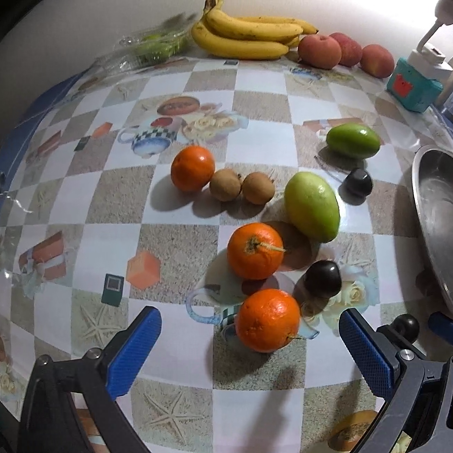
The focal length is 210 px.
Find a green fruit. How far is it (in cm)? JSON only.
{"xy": [311, 203], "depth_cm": 13.5}
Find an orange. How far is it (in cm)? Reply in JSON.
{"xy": [268, 318], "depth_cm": 10.8}
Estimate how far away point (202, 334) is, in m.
0.138
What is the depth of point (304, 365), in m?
0.134
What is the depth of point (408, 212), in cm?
17.6
